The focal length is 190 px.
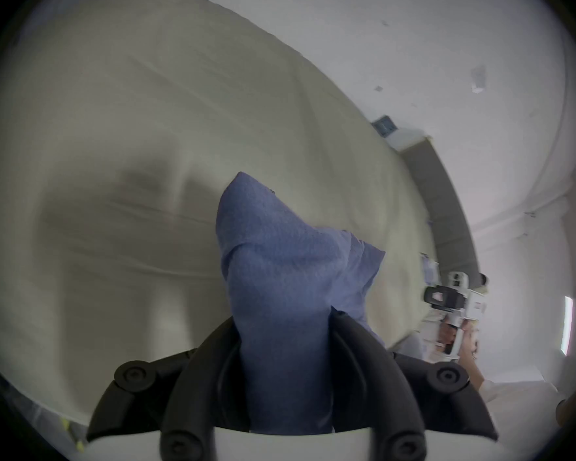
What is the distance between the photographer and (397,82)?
711mm

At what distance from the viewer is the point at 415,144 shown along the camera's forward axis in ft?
3.661

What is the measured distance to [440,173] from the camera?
3.450 ft

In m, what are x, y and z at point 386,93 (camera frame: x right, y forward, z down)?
(0.583, 0.796, -0.807)

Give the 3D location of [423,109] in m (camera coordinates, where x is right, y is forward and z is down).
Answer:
(0.884, 0.817, -0.786)

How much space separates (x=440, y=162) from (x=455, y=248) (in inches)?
26.78

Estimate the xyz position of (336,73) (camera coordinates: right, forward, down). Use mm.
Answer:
(252, 735, -843)

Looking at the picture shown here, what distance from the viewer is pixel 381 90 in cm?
78.8

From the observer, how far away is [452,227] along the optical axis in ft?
3.018

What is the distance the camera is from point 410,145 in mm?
1129

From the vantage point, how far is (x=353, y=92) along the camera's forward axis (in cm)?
83.7

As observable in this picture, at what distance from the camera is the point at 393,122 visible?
97.5 centimetres

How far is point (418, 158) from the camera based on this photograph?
1.169 m
